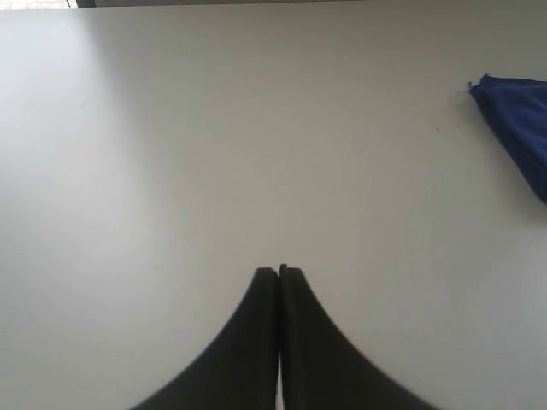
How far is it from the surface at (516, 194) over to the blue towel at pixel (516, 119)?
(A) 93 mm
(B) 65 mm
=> A
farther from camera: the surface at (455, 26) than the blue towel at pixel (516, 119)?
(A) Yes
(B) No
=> A
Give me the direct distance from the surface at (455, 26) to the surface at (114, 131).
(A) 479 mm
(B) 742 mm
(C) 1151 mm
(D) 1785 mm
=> A
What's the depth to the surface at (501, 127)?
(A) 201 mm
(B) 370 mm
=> B
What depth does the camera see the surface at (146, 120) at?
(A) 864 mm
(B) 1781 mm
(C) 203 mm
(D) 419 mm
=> D
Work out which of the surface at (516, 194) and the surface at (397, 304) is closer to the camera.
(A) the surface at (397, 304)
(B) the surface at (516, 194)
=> A
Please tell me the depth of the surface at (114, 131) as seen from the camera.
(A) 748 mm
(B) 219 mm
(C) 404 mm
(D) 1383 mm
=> C
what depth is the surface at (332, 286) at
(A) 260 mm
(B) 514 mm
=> A
